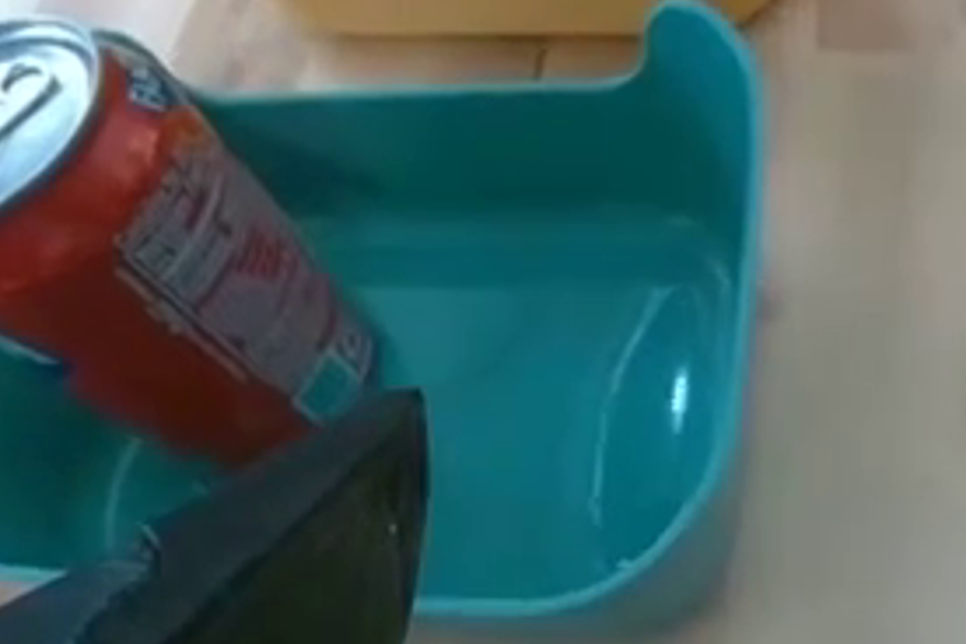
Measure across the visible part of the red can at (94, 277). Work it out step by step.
Actual span ≈ 5.7 cm
Edges: (23, 349), (223, 149)
Apparent span = √((223 − 23)² + (349 − 149)²) = 283 px
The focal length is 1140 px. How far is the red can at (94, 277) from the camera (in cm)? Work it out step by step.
Depth = focal length × actual span ÷ apparent span = 1140 × 5.7 ÷ 283 = 23.0 cm
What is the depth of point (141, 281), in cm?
23.0
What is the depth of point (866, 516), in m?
0.27
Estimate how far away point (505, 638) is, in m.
0.27
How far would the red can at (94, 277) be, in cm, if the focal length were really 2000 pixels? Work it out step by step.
Depth = focal length × actual span ÷ apparent span = 2000 × 5.7 ÷ 283 = 40.3 cm
